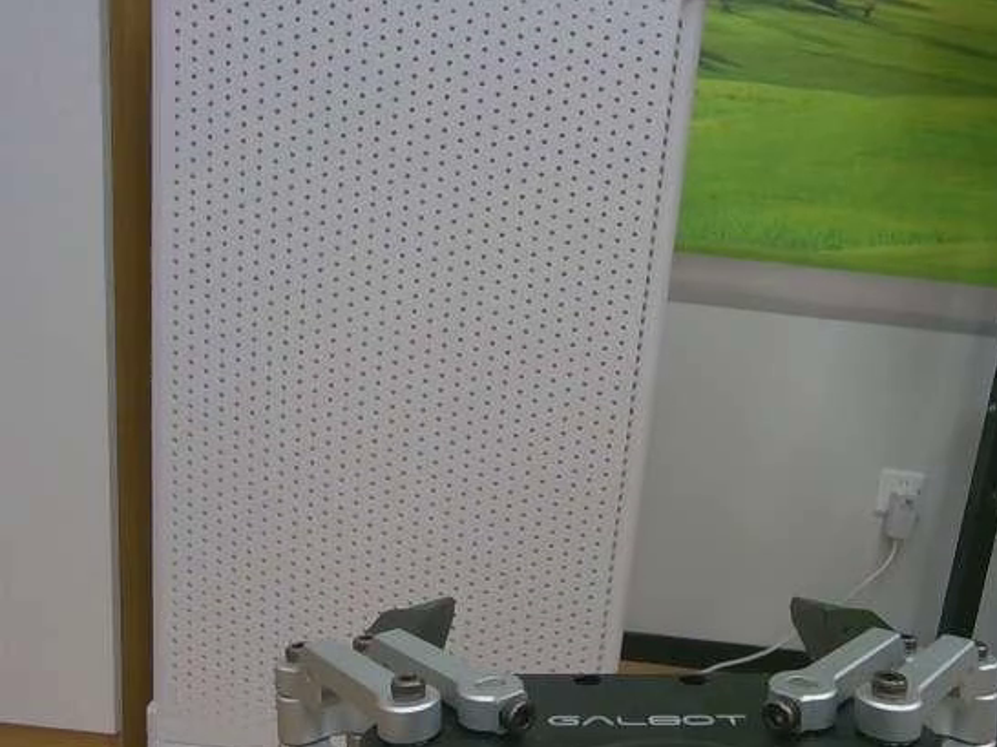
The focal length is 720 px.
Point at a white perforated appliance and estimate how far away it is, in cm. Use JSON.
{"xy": [415, 198], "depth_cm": 73.7}
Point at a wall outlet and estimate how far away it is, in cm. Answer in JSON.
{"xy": [906, 483], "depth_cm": 131.0}
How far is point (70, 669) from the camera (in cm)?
88.0
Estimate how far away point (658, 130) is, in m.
0.720
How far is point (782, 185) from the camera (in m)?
1.219
